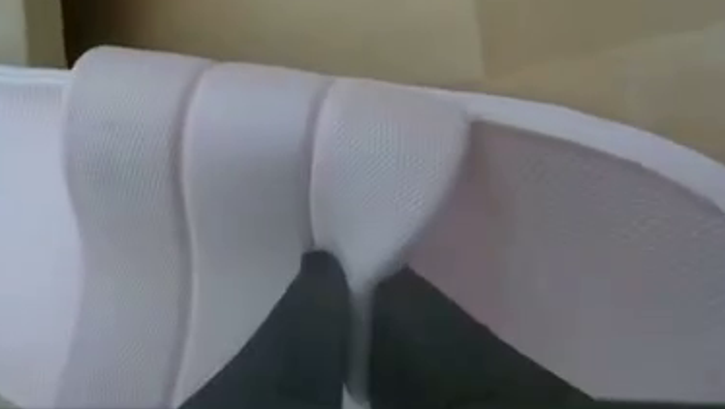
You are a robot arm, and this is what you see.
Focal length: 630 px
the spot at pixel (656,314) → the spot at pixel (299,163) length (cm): 7
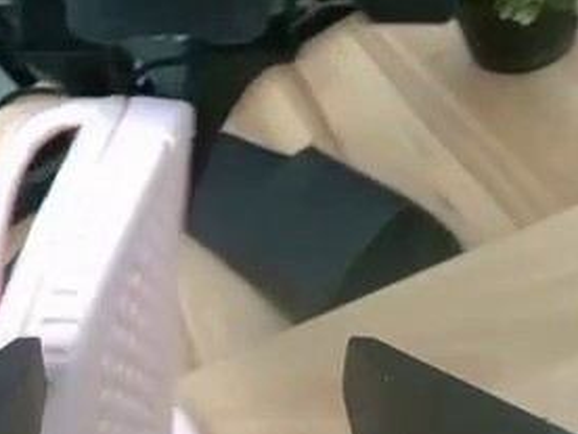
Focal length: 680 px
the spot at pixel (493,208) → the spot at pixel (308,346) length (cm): 15
